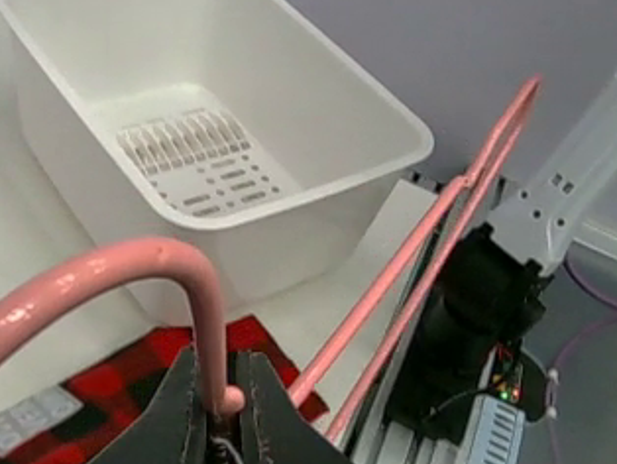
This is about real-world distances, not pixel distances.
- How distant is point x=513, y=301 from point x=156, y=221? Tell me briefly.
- Straight line: 11 inches.
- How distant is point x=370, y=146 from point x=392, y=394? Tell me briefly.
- Straight line: 9 inches.
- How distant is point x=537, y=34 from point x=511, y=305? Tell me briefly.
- Straight line: 14 inches.
